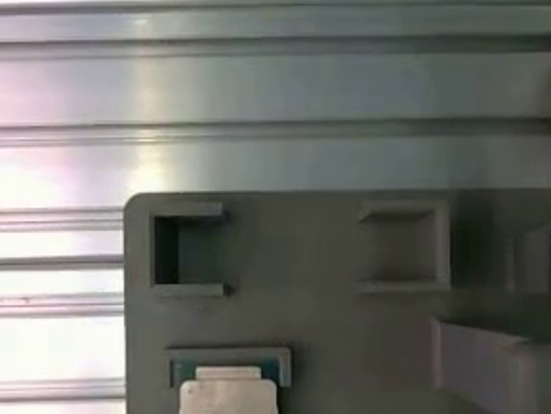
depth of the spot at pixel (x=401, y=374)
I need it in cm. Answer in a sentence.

The camera is 34.0 cm from the spot at pixel (x=401, y=374).

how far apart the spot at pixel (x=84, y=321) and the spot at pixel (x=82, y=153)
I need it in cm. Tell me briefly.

Looks like 7.7 cm.

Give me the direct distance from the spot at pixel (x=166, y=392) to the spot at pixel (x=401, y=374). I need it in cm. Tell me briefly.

Best guess: 10.7 cm.

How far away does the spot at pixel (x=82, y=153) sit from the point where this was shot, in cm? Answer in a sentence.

It's roughly 35.3 cm from the lens.

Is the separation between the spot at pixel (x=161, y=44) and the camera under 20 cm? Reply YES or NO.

NO

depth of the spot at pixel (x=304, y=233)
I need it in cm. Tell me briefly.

Roughly 34.5 cm.

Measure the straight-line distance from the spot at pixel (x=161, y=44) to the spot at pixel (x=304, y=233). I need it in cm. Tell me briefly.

Best guess: 11.0 cm.

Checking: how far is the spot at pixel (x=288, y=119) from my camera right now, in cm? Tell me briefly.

Around 35.6 cm.

